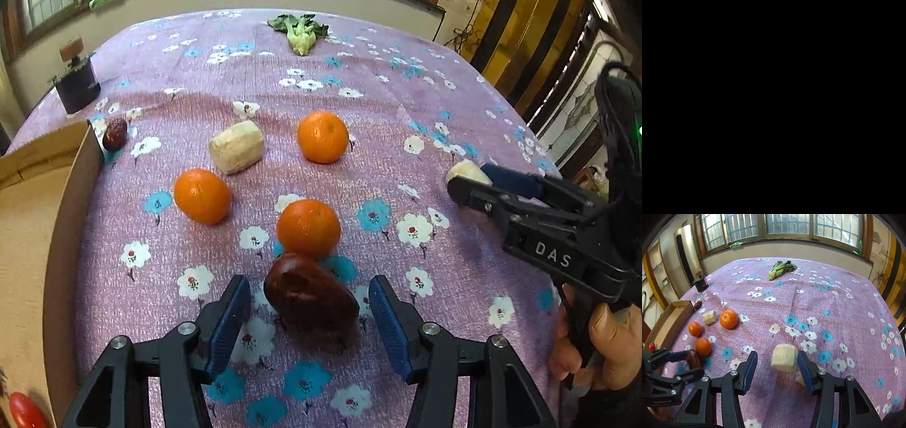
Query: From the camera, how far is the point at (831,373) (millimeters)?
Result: approx. 121 millimeters
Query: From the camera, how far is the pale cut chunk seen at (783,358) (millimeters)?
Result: approx. 117 millimeters
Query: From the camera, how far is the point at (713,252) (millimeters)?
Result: approx. 1156 millimeters
